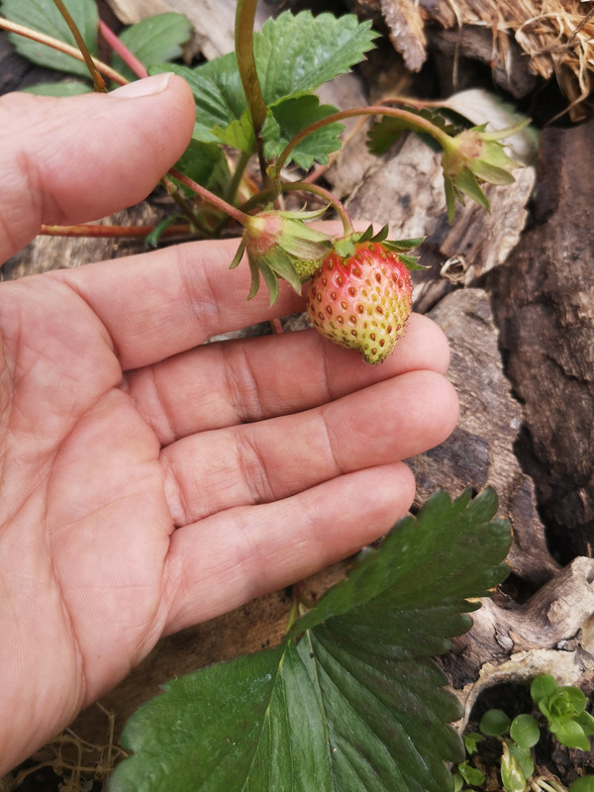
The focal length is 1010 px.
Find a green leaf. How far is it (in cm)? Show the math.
Location: (280, 78)
Endpoints: (197, 122), (369, 29)
Apparent span = √((369 - 197)² + (122 - 29)²) = 196 px
Actual span ≈ 5.1 cm
Depth = focal length · actual span / apparent span = 1010 · 5.1 / 196 = 26.3 cm
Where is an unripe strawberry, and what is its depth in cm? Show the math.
Location: (361, 299)
Endpoints: (357, 243), (368, 362)
Apparent span = √((368 - 357)² + (362 - 243)²) = 120 px
Actual span ≈ 2.7 cm
Depth = focal length · actual span / apparent span = 1010 · 2.7 / 120 = 22.7 cm
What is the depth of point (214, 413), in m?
0.256
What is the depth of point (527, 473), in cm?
26.8
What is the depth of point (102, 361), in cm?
24.4
